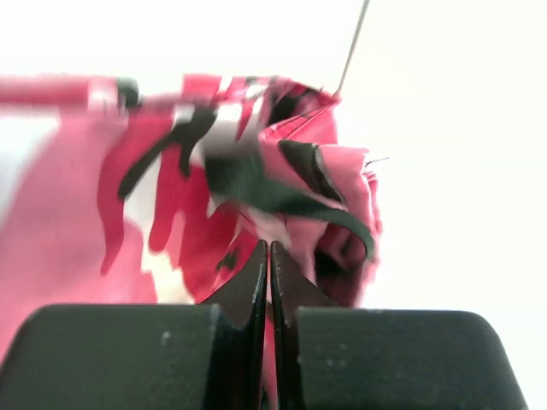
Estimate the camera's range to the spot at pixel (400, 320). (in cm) It's about 3 cm away.
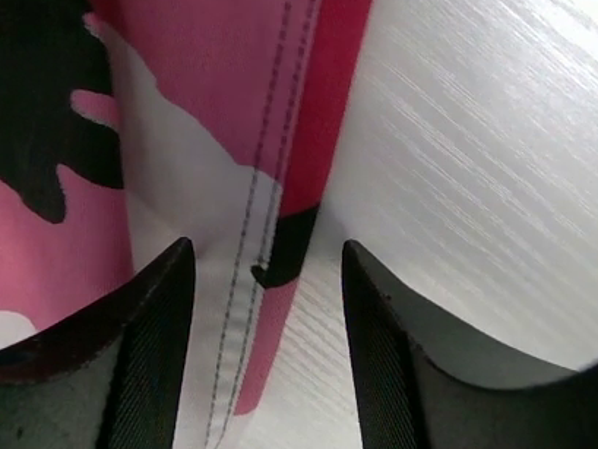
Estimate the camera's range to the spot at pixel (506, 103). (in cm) It's about 13 cm away.
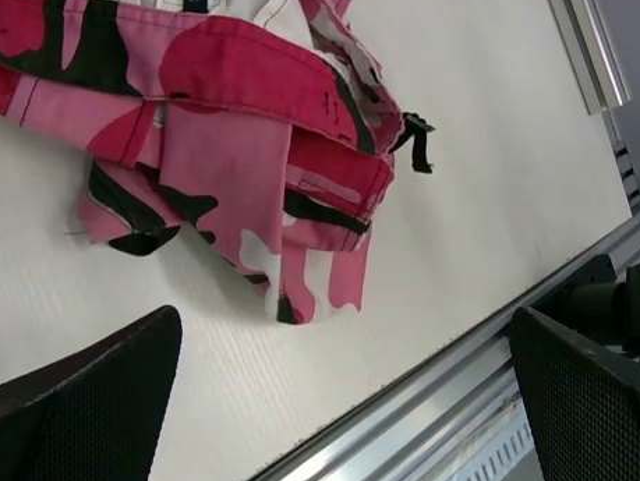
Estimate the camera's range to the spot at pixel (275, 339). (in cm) It's about 38 cm away.
